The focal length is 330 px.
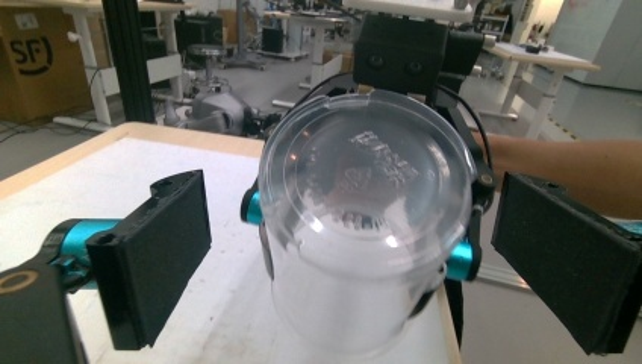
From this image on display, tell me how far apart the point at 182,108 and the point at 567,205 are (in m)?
2.460

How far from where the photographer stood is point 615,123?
312.0cm

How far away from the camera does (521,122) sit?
3116 mm

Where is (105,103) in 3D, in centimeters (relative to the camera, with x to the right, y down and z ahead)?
(-127.6, -46.2, 192.7)

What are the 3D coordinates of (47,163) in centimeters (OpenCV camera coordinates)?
(-42.2, -2.9, 50.3)

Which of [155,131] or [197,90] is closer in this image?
[155,131]

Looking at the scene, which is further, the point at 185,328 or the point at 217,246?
the point at 217,246

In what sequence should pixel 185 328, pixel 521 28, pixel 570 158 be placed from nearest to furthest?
pixel 185 328 → pixel 570 158 → pixel 521 28

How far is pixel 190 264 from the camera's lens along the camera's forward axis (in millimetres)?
88

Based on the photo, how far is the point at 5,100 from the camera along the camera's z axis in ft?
6.347

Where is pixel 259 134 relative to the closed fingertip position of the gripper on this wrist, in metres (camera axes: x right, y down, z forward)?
(-0.381, -0.296, 1.872)

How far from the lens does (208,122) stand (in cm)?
187.5

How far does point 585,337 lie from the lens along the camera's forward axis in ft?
0.232

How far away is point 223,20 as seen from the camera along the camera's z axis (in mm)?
3874

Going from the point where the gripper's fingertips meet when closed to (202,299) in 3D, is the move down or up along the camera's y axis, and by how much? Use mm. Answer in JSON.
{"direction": "down", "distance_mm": 98}

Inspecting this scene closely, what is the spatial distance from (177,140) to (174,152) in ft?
0.279

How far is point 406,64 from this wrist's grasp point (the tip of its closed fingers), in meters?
0.081

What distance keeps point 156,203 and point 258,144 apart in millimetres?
570

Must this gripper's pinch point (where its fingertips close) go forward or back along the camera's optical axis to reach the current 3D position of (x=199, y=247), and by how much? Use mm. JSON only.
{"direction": "back", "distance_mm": 21}

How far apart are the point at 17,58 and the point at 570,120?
13.732ft

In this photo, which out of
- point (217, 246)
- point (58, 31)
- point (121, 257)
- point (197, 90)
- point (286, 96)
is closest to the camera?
point (121, 257)

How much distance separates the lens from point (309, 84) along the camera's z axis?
359.8 cm

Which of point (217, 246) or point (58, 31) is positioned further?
point (58, 31)

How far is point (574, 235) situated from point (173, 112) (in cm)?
235.3

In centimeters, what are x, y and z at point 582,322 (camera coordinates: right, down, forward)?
(5.7, 3.1, 7.2)

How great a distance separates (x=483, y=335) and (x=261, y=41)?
4.200 m

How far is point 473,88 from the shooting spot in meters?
3.895
